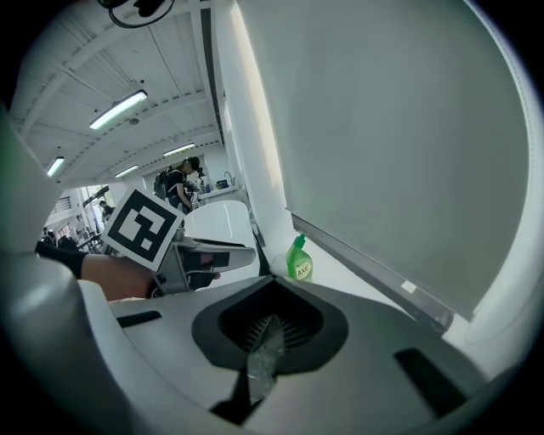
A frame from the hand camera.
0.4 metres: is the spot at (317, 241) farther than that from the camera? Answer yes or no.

Yes.

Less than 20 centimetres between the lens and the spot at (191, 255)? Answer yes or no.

Yes.

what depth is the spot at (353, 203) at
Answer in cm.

In camera coordinates, the spot at (353, 203) has a depth of 26.9 centimetres.

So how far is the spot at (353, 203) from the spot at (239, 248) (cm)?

Straight-line distance, the spot at (353, 203) to the spot at (239, 248): 26.1 centimetres.

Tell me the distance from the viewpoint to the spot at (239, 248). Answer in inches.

The spot at (239, 248) sits 6.8 inches from the camera.

